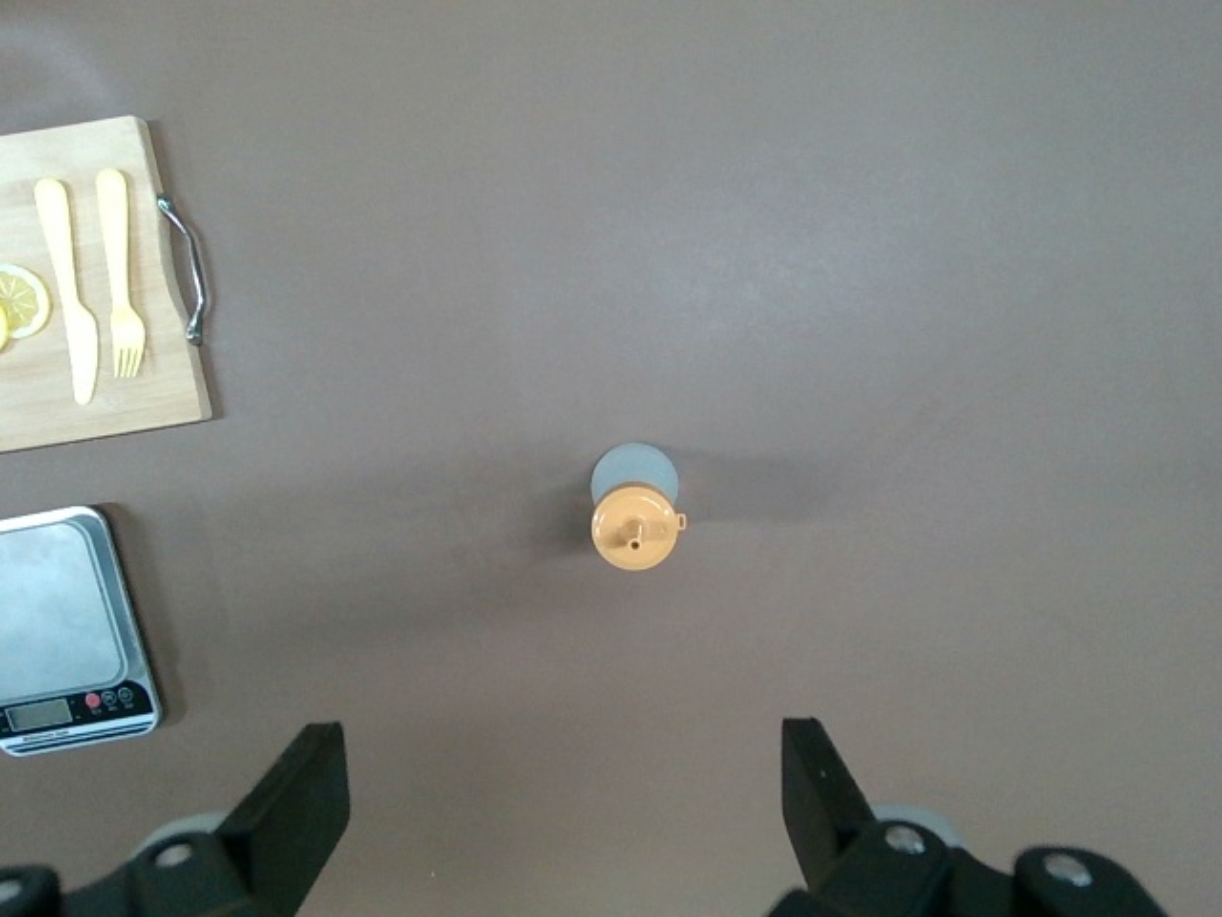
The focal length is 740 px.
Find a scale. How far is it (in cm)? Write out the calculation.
Position in the image: (73, 667)
Endpoints: (42, 513), (83, 744)
Apparent size = √((83 - 42)² + (744 - 513)²) = 235 px
Actual size ≈ 20.5 cm
Distance = focal length × actual size / apparent size = 740 × 20.5 / 235 = 64.6 cm
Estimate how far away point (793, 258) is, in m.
0.582
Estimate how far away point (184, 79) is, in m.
0.576
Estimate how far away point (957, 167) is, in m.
0.568
